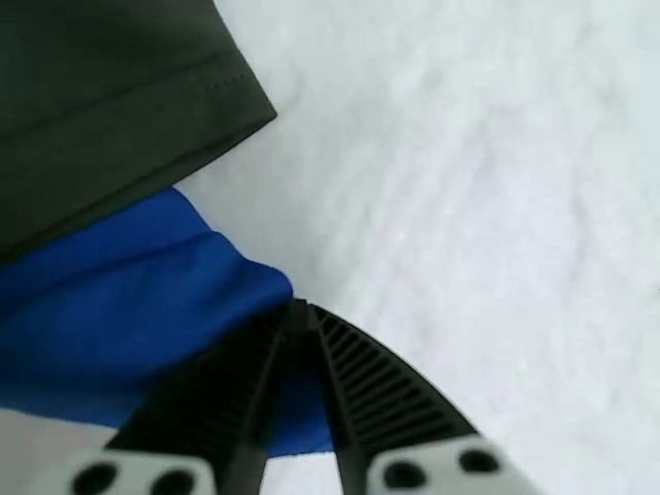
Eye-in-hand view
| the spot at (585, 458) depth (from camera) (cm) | 13.6 |
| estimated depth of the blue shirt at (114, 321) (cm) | 10.1 |
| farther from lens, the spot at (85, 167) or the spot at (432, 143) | spot at (432, 143) |
